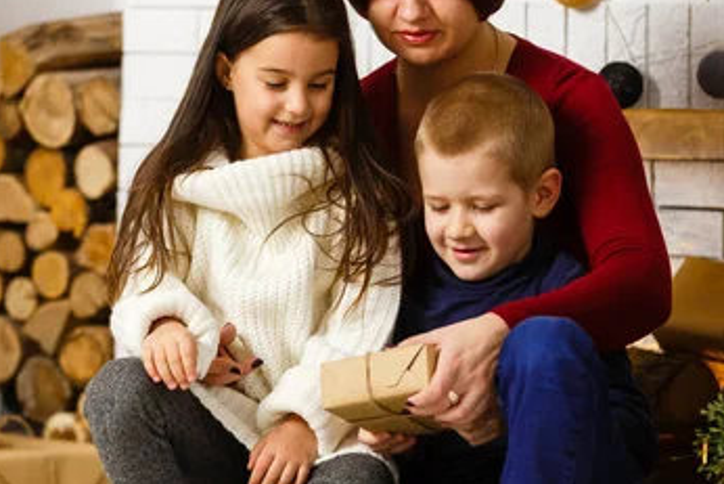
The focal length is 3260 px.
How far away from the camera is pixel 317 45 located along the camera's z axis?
4046mm

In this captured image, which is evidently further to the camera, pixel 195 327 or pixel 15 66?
pixel 15 66

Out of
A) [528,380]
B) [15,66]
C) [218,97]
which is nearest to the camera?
[528,380]

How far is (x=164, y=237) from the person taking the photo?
406 centimetres

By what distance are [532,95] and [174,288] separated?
49cm

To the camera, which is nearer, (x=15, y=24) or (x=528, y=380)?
(x=528, y=380)

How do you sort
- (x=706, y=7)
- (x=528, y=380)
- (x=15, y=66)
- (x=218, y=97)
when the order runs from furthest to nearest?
1. (x=15, y=66)
2. (x=706, y=7)
3. (x=218, y=97)
4. (x=528, y=380)

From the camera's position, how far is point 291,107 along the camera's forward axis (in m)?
4.03

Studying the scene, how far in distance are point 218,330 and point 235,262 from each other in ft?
0.47

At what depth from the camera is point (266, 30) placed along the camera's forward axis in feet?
13.3

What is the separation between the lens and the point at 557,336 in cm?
352

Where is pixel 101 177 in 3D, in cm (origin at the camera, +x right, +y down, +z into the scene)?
(-49, -12, 614)

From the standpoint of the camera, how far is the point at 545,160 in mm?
3959

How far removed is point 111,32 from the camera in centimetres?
626

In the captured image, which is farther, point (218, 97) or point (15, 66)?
point (15, 66)

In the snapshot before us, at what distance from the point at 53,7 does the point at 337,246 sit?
2.57m

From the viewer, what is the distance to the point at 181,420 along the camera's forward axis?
154 inches

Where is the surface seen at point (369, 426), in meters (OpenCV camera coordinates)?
(0.01, 0.21, 3.80)

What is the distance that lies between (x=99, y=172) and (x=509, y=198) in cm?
237

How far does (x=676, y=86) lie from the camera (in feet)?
17.0

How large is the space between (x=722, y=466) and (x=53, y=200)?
107 inches

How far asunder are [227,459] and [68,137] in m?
2.22

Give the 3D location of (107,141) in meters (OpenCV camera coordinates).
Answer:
(-0.48, -0.19, 6.20)
